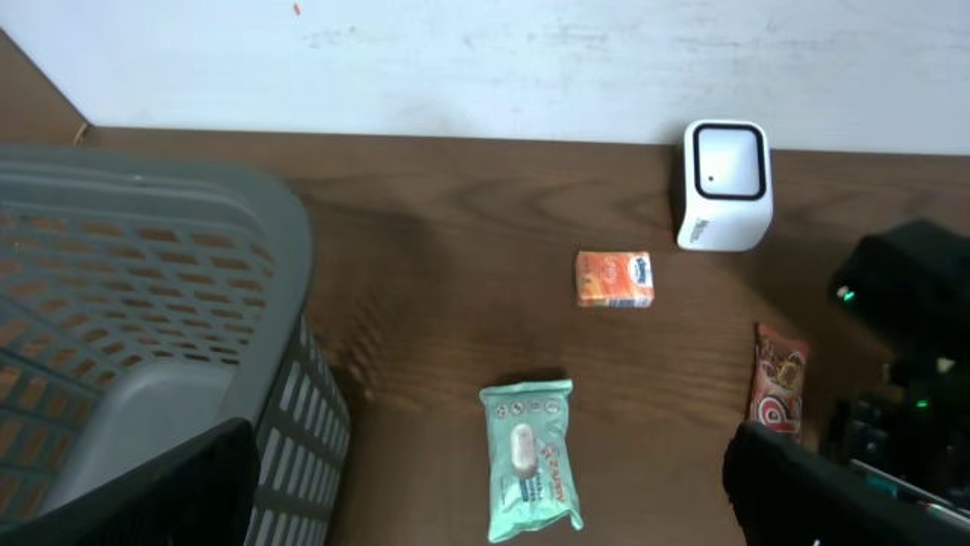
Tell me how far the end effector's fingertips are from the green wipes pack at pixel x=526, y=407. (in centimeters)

34.9 cm.

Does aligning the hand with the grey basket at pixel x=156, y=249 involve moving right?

No.

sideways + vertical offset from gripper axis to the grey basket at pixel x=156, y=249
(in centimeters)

Move 20.3 cm left and 4.6 cm down.

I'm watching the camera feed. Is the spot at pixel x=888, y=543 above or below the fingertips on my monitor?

In the picture, the spot at pixel x=888, y=543 is below the fingertips.

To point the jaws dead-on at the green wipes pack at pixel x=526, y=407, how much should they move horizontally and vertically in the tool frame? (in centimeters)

Move 3.4 cm right and 22.3 cm down.

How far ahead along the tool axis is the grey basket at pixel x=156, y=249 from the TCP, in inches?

It's 8.0 in.

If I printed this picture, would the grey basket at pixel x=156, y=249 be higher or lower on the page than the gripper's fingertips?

The grey basket at pixel x=156, y=249 is higher in the picture.

